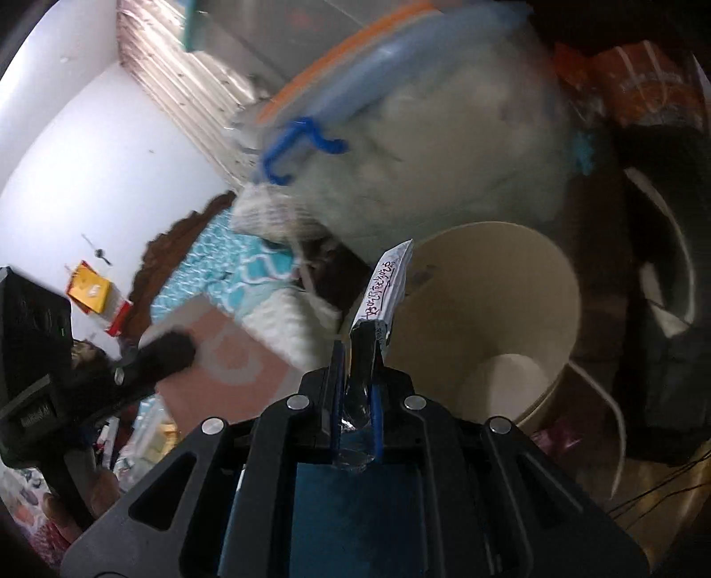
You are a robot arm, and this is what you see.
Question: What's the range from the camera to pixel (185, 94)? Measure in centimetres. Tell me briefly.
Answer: It's 136 centimeters away.

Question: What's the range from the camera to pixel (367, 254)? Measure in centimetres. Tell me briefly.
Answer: It's 48 centimeters away.

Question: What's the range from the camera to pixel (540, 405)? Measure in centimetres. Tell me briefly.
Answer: It's 12 centimeters away.

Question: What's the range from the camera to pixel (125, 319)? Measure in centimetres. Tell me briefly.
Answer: It's 174 centimeters away.

